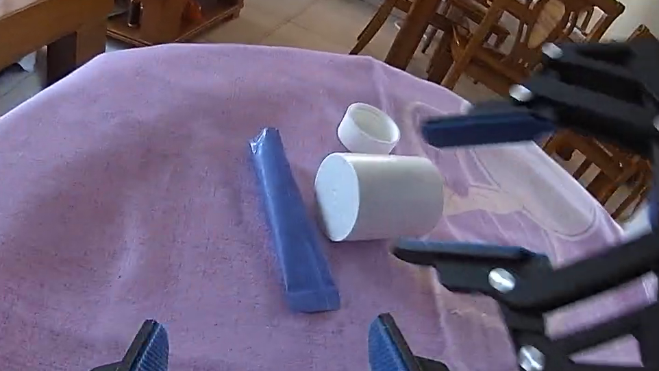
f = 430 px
Q: Is the white cylinder too wide to be grasped by fingers that can open only to 60 mm? Answer in JSON.
A: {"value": false}
Q: Imagine sliding the long blue wrapper @ (291,221) to where the white cylinder @ (379,196) is: how far left/right, up/down and forward/back does it go, by the camera's axes? (in mm) Count right and up and forward as positive. Answer in JSON.
A: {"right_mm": 37, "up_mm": 11, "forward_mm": -7}
Q: Considering only the image's vertical axis, to reach the white cylinder, which way does the small white cap @ (368,129) need to move? Answer in JSON.
A: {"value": "down"}
